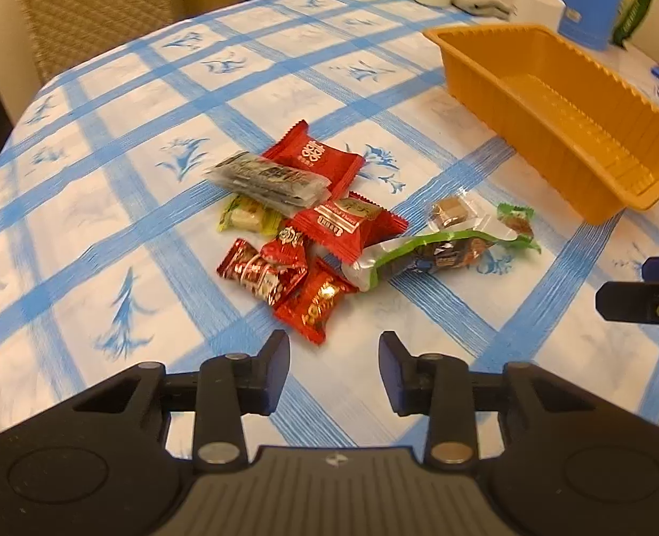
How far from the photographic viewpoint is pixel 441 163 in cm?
32.2

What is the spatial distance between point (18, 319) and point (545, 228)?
16.41 inches

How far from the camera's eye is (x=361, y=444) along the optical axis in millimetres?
200

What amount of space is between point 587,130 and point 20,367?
0.58 m

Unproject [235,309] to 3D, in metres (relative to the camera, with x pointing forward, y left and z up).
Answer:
(0.244, 0.059, -0.026)

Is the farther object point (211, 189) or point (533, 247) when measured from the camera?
point (211, 189)

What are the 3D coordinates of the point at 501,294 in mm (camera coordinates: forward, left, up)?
(252, -117, -19)

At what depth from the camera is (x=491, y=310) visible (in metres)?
0.24

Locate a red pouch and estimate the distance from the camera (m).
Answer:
[348,224], 0.239 m

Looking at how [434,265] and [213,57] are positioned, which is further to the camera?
[213,57]

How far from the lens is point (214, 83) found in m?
0.39

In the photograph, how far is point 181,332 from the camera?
23.4 centimetres

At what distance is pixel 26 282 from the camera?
24.7 cm

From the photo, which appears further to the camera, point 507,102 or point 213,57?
point 213,57

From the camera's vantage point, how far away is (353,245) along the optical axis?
0.23 meters

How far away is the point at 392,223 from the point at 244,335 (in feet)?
0.40

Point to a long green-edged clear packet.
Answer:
[432, 254]

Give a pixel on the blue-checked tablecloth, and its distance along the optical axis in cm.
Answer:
(131, 236), 27.4 cm

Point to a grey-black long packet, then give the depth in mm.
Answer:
(269,182), 258 mm

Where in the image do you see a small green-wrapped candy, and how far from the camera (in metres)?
(520, 222), 0.270 metres

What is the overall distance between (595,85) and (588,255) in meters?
0.25

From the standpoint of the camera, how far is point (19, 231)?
0.27m

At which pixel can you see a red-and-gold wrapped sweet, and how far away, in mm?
[255,273], 241 mm
